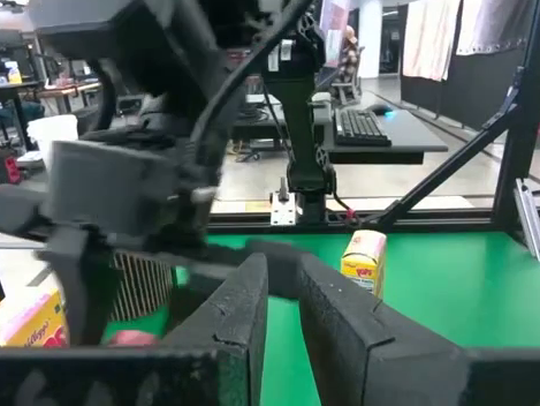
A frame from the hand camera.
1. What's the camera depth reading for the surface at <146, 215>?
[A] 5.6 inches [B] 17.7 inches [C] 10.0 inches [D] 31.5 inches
A
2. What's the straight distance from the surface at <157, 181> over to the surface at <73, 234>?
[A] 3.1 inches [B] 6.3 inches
A
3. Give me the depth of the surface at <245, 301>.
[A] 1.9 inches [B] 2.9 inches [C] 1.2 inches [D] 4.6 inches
B
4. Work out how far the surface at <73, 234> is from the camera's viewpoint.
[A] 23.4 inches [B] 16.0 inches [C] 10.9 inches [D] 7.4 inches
D
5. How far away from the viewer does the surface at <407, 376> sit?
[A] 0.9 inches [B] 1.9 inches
B
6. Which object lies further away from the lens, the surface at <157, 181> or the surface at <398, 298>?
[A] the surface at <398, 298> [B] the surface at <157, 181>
A
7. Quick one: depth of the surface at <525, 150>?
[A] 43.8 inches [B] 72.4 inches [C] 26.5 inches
C
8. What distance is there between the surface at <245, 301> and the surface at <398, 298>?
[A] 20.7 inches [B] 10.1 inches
A
